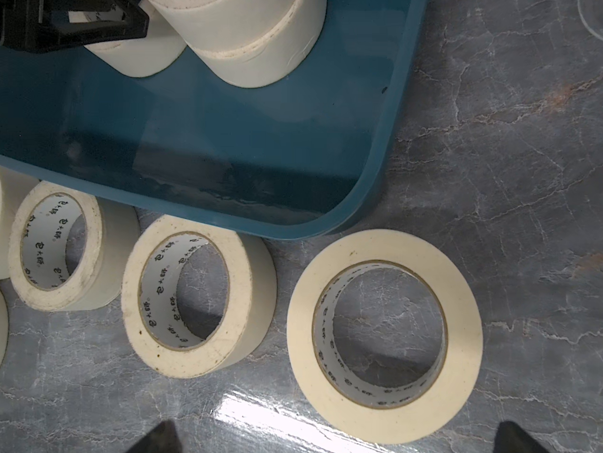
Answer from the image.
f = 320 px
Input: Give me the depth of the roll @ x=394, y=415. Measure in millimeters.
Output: 180 millimeters.
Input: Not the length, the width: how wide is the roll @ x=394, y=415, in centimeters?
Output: 11.4 centimeters.
